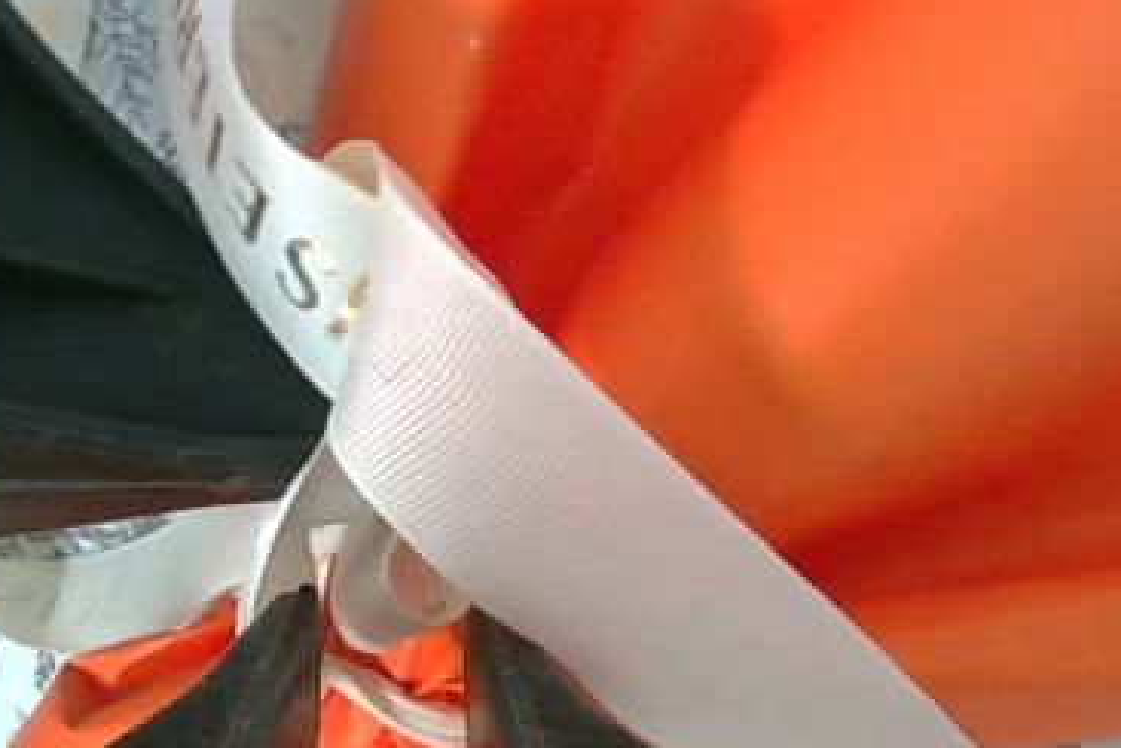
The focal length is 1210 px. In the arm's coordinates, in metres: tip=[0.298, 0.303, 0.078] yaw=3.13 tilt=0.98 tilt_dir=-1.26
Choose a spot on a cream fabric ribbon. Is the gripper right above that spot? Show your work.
Cream fabric ribbon: at (474, 477)
Spot straight below the gripper: (389, 628)
Error right in the picture ≈ 0.023 m
Error up in the picture ≈ 0.017 m
Picture right, in the arm's axes = (cos(yaw), sin(yaw)) = (cos(3.13), sin(3.13)) = (-1.000, 0.012)
Picture up, in the arm's axes = (-sin(yaw), cos(yaw)) = (-0.012, -1.000)
Move = error right · picture right + error up · picture up = 0.023 · (-1.000, 0.012) + 0.017 · (-0.012, -1.000) = (-0.023, -0.017) m
Goal = tip + move = (0.298, 0.303) + (-0.023, -0.017) = (0.275, 0.286) m
Length of the move = √((-0.023)² + (-0.017)²) = 0.029 m
Lined up (within 0.02 m)? 0.029 ≥ 0.02, so no
